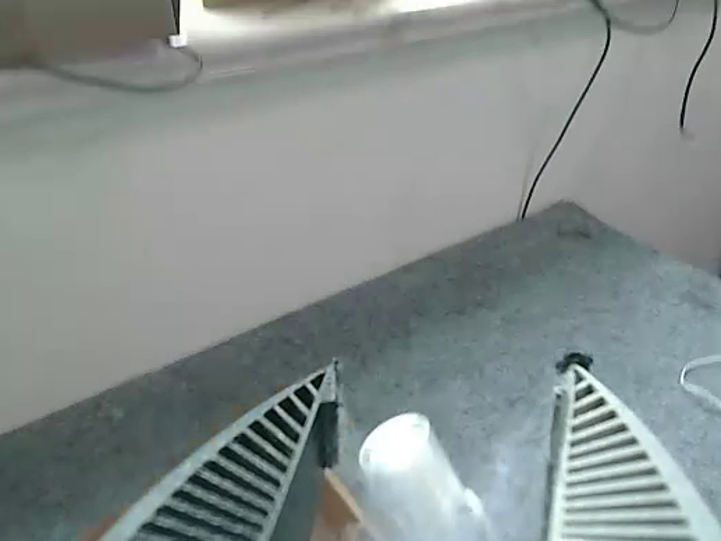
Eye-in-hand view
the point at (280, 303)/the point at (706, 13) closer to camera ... The point at (280, 303).
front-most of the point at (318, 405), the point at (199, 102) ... The point at (318, 405).
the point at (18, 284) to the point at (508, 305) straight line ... 42.1 centimetres.
